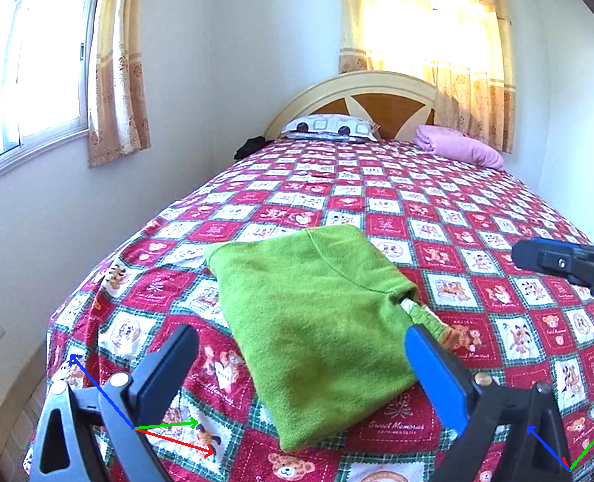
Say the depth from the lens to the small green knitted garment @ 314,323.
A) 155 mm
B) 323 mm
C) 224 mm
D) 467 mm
C
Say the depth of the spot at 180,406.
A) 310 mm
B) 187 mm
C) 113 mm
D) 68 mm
B
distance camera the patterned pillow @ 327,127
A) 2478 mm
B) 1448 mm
B
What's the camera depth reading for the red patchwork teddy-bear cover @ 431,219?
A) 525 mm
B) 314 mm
A
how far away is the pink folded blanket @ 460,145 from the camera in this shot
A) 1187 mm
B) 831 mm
A
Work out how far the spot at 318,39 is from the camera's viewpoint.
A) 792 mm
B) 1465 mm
B
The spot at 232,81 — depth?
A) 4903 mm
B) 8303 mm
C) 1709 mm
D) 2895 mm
C
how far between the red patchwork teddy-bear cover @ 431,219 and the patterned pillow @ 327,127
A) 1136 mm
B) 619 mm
A
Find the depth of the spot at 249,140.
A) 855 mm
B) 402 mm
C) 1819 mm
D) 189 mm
C
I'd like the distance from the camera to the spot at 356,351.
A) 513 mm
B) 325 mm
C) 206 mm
C
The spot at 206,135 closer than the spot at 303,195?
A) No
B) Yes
A
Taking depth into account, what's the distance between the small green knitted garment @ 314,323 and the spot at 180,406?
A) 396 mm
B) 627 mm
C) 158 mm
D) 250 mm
C
